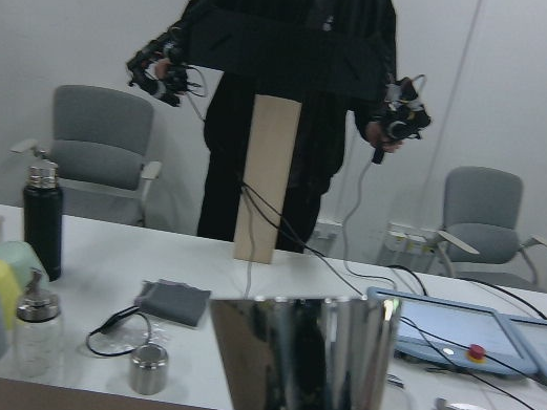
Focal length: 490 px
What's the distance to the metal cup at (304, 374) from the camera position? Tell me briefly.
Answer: Maybe 0.182 m.
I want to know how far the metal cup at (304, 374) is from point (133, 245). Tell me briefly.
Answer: Close to 1.006 m.
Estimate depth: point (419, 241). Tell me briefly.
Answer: About 2.613 m from the camera.
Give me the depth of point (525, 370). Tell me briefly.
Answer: Somewhere near 0.920 m.
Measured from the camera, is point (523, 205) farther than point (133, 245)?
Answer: yes
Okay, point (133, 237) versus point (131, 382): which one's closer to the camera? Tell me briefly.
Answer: Looks like point (131, 382).
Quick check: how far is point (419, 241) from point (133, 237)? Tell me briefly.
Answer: Roughly 1.826 m.
